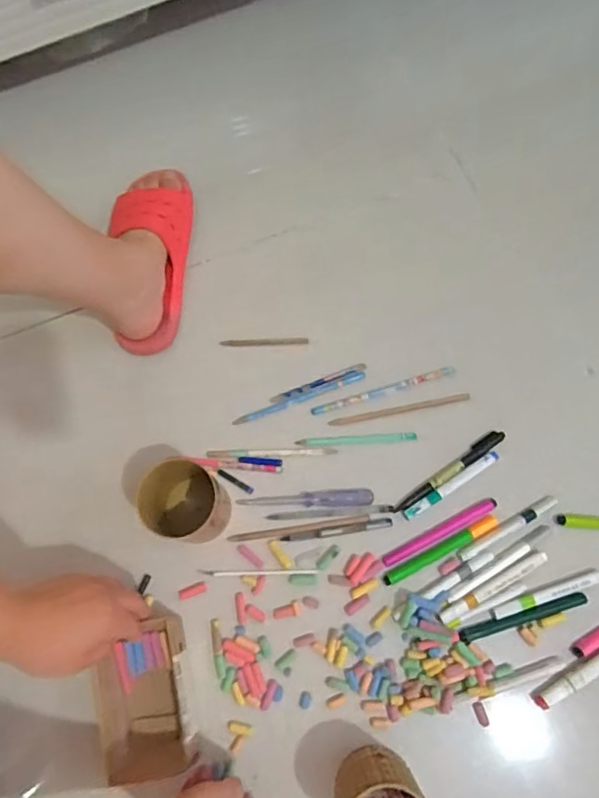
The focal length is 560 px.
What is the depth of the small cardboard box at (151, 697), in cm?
56.0
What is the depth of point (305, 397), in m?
0.654
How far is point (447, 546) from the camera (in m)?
0.600
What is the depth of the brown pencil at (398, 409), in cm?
65.3
